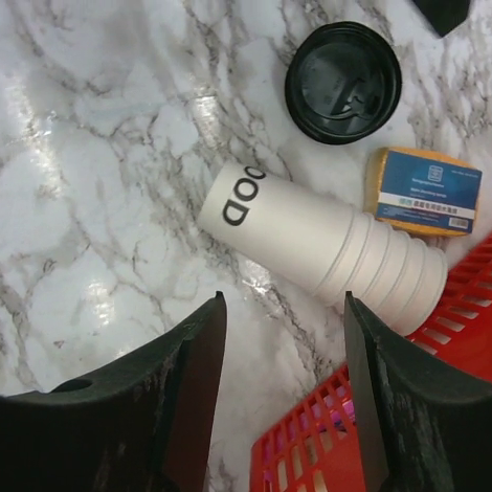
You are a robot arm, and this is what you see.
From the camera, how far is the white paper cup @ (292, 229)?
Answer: Around 0.310 m.
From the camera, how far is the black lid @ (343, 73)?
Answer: Around 0.342 m.
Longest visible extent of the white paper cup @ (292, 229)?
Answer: Around 0.107 m.
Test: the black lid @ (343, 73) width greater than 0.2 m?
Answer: No.
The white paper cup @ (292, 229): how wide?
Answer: Around 0.066 m.
